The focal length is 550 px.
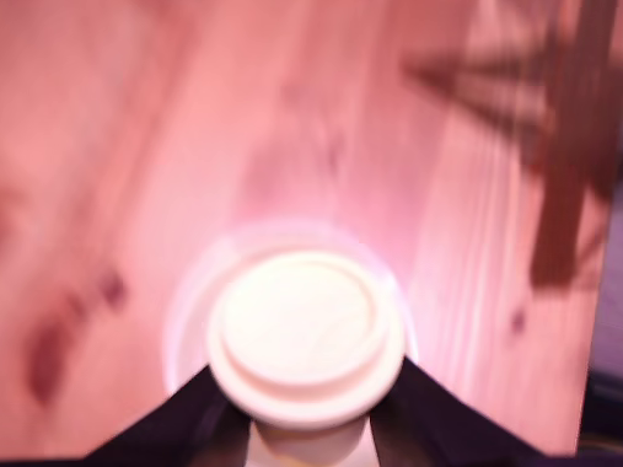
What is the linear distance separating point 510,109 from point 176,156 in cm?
17.6

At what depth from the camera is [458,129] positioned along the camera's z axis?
29.2 centimetres

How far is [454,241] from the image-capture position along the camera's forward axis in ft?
0.903

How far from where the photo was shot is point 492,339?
262 millimetres

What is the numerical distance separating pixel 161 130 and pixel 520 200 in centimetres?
18.6

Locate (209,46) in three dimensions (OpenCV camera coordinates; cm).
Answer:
(-5.6, -10.3, 30.3)

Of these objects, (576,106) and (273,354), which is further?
(576,106)

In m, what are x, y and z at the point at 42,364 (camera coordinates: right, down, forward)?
(-0.125, 0.061, 0.253)

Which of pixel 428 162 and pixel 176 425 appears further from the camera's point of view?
pixel 428 162

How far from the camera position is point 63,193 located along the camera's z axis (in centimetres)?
27.7

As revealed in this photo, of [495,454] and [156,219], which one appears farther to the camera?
[156,219]

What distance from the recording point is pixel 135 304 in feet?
0.861

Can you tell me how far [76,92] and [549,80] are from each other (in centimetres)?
25.2

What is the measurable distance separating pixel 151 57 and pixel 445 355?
217mm

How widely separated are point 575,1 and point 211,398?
0.316 meters

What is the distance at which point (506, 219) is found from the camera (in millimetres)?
279

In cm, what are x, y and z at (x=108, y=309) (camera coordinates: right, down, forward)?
(-9.7, 3.6, 26.1)

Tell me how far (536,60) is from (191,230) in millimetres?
204

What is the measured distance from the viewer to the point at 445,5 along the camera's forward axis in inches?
12.32

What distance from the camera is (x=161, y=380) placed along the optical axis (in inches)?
9.96

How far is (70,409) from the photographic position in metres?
0.248
